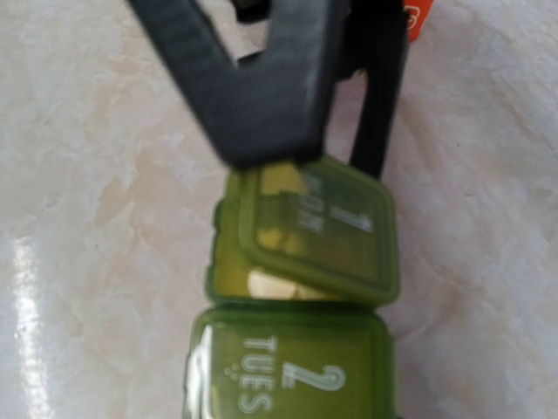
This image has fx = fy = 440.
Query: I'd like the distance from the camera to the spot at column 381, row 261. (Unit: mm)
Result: 94 mm, roughly.
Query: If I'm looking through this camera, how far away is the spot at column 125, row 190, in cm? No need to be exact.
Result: 22 cm.
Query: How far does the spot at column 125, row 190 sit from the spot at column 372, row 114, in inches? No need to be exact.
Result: Close to 5 in.
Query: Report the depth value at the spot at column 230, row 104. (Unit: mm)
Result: 64 mm or so.
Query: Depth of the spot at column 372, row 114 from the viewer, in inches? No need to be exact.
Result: It's 6 in away.
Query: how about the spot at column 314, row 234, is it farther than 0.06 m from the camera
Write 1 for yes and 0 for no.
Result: 1
